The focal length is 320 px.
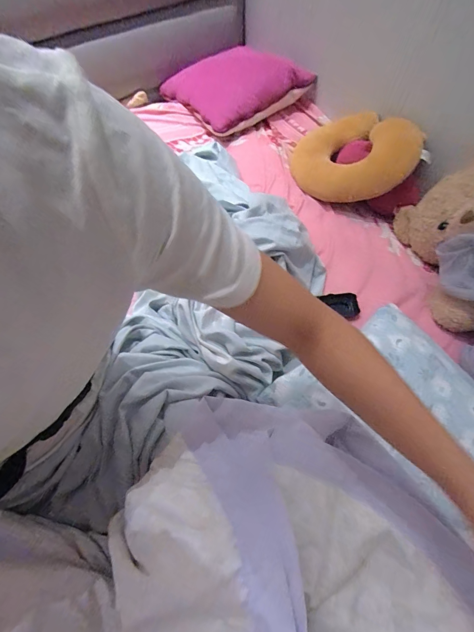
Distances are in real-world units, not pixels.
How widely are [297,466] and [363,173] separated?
2.253ft

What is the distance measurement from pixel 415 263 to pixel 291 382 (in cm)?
48.1

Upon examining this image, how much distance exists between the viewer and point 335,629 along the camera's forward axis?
1.239ft

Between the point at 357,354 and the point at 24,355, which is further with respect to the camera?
the point at 357,354

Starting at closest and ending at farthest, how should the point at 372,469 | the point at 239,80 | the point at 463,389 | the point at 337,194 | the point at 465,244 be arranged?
the point at 372,469, the point at 463,389, the point at 465,244, the point at 337,194, the point at 239,80

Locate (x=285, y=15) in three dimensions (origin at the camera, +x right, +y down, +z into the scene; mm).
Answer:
(151, -944, 1009)

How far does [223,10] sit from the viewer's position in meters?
0.914

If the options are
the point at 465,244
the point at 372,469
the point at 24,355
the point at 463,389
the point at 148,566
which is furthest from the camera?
the point at 465,244

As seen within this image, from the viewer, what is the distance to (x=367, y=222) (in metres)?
0.815

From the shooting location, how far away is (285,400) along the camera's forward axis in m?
0.493

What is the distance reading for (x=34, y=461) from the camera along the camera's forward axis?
16.79 inches

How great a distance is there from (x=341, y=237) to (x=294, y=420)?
20.19 inches

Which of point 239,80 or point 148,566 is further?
point 239,80

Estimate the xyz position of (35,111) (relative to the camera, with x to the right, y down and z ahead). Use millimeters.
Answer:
(-98, -99, 156)

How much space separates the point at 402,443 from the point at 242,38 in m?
1.518

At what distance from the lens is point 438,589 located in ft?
1.219

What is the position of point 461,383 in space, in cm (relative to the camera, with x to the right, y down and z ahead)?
(35.0, 10.5, 50.1)

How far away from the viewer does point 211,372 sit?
19.37 inches

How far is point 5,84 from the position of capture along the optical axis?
149mm

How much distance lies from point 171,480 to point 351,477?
0.232 m

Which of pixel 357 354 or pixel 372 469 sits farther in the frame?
pixel 372 469

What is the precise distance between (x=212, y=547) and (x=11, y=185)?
353 mm

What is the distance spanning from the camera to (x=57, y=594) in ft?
1.033
